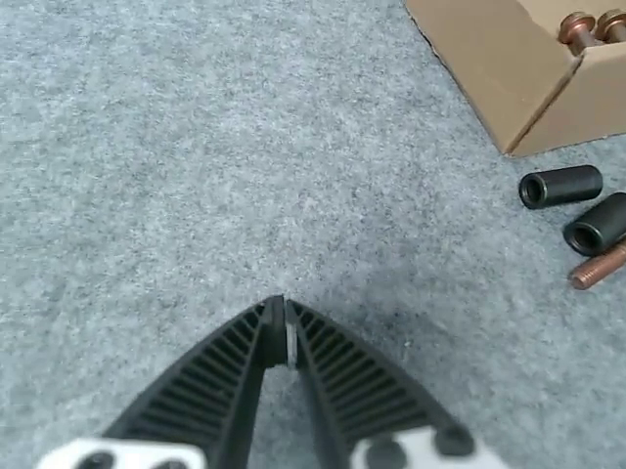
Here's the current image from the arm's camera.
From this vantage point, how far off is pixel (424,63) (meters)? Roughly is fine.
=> approximately 0.27 m
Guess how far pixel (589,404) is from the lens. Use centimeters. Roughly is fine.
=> approximately 18 cm
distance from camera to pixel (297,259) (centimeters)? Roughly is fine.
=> approximately 20 cm
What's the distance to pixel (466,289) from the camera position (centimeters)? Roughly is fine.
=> approximately 20 cm
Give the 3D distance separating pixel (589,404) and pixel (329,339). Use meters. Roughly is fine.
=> approximately 0.14 m
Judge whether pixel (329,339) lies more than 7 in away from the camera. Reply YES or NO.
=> NO
